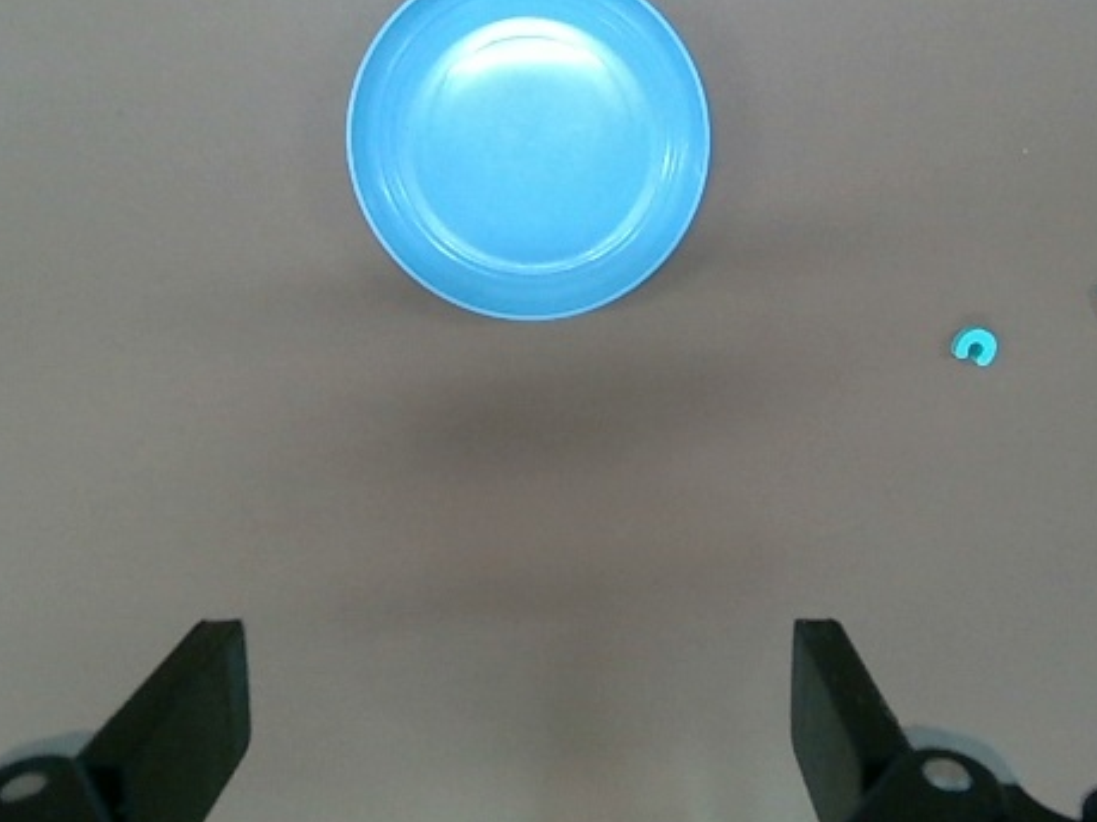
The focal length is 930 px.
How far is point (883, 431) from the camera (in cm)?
57.4
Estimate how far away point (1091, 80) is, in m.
0.527
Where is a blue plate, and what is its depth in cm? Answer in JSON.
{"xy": [529, 137], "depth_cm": 52.2}
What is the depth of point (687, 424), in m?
0.569
